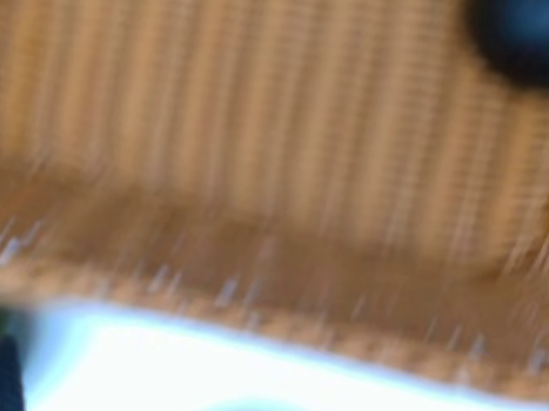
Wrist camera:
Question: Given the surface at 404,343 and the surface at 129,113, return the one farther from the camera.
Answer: The surface at 129,113.

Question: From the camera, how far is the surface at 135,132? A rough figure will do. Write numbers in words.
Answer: Thirty centimetres.

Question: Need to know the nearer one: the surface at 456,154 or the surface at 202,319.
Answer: The surface at 202,319.

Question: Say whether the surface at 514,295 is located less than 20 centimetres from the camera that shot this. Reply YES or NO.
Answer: NO.

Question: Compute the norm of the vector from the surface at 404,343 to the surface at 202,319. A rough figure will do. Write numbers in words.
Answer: Seven centimetres.

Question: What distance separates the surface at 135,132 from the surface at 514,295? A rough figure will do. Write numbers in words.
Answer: Seventeen centimetres.

